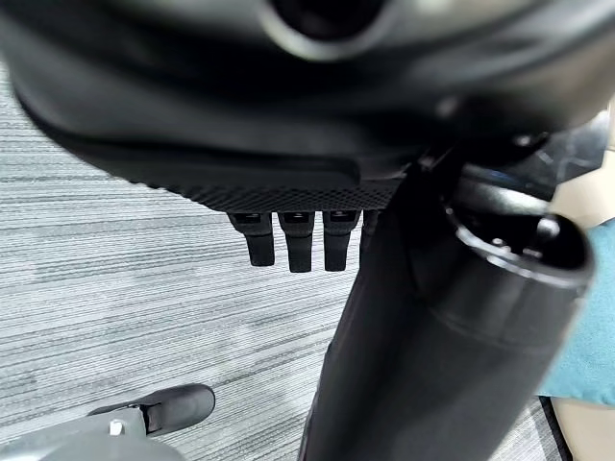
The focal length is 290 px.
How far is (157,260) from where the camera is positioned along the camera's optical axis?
22.18 inches

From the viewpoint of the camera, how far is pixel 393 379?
0.06 metres

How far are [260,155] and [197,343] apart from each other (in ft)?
1.94

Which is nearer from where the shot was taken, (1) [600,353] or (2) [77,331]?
(2) [77,331]

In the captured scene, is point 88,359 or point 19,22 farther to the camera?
point 88,359

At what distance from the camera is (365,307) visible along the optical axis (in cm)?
6.7

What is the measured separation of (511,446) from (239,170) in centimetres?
106.1

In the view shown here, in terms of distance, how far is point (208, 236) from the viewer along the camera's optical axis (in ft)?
1.99

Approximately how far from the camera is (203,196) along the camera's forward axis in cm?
8.4

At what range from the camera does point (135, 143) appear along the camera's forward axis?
0.184ft

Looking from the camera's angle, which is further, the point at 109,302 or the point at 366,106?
the point at 109,302

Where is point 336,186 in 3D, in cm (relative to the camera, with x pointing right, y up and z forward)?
(0.4, 1.4, 7.3)

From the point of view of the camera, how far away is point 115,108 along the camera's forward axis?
0.163 ft

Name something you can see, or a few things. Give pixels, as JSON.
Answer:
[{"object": "blue cushion", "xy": [587, 326]}]

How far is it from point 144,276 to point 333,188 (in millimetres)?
586

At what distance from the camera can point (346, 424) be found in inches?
2.82

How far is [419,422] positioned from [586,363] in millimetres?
853

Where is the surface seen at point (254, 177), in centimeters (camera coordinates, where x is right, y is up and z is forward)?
(-1.6, 1.5, 6.7)
